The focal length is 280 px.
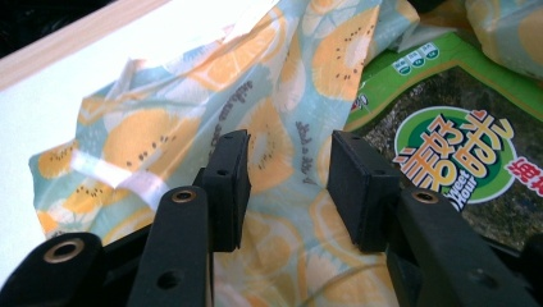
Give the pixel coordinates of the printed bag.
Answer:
[194,128]

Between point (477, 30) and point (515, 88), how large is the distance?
0.117 ft

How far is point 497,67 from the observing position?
14.1cm

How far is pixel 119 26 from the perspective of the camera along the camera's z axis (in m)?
0.278

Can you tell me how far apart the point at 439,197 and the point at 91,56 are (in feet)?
0.904

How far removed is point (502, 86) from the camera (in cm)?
13.6

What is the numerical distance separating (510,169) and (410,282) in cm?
8.7

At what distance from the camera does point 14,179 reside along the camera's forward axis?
7.32 inches

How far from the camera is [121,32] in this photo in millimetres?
249

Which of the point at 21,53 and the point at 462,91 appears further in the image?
the point at 21,53

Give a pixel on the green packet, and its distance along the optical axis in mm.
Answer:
[450,154], 126 mm

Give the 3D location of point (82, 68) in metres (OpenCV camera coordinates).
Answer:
(-0.159, -0.072, 0.232)

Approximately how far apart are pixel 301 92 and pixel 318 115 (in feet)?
0.065

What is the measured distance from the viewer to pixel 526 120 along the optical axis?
0.415ft

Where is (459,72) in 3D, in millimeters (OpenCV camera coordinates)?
(98, -43, 145)

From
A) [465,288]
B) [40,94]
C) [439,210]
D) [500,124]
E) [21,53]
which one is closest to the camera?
[465,288]

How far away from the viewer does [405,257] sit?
0.243 ft

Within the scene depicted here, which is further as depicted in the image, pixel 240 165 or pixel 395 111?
pixel 395 111

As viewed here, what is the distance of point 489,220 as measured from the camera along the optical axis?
0.110 meters
